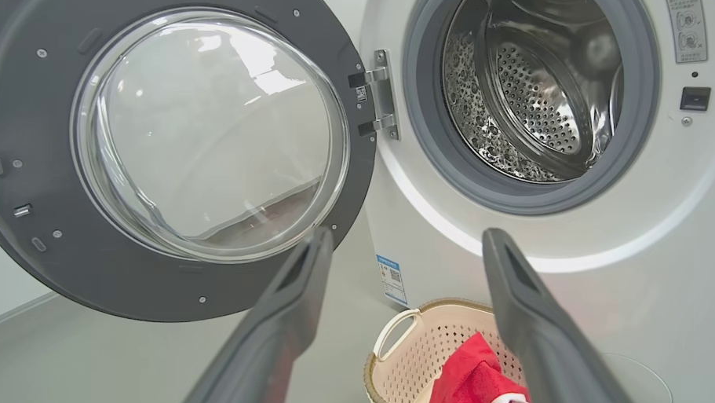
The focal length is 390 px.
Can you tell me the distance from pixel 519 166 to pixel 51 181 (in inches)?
22.20

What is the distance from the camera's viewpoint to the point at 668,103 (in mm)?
351

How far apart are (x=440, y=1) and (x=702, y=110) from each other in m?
0.32

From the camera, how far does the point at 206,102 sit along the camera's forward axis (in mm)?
454

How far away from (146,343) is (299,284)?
39.95 inches

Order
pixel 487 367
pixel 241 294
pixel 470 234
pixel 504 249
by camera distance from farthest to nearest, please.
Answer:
pixel 470 234, pixel 241 294, pixel 487 367, pixel 504 249

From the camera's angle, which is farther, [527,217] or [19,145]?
[527,217]

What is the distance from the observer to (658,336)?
422mm

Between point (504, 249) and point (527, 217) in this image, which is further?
point (527, 217)

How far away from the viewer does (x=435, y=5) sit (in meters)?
0.51

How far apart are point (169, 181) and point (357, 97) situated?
0.957 ft

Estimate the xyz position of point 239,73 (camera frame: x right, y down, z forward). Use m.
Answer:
(-0.135, -0.148, 0.470)

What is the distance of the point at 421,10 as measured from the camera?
52.6 cm

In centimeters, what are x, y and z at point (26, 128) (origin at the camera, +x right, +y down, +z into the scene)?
(-30.8, -6.8, 38.1)

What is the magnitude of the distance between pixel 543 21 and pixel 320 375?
2.295 feet

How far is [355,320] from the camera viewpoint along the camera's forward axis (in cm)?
88.1

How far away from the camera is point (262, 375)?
0.07m

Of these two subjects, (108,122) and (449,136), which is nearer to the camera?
(108,122)

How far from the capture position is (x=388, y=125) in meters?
0.64

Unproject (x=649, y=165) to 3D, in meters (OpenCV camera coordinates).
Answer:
(0.311, -0.040, 0.383)

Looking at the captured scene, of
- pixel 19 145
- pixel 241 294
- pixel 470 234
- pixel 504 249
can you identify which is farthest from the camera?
pixel 470 234

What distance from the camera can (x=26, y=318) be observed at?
116.1 centimetres

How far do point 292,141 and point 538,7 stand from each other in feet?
1.12
